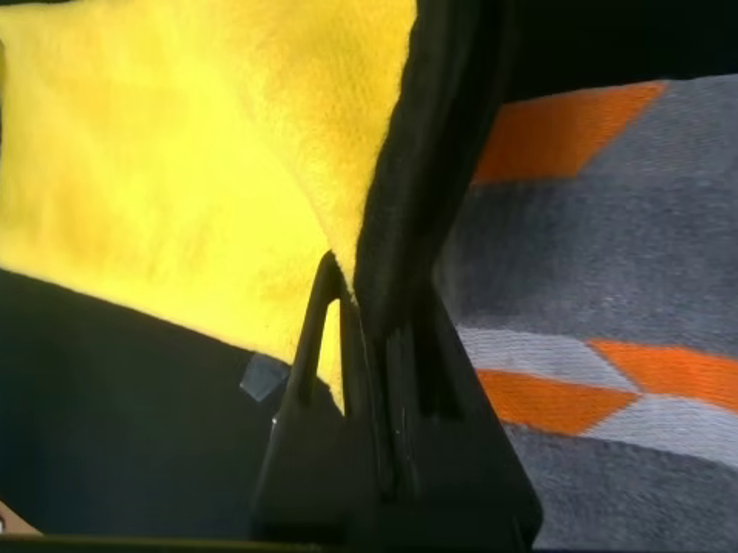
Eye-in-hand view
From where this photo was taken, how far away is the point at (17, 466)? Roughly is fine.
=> 14 in
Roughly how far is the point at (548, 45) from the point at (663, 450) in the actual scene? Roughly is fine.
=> 5 in
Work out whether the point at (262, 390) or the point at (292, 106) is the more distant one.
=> The point at (262, 390)
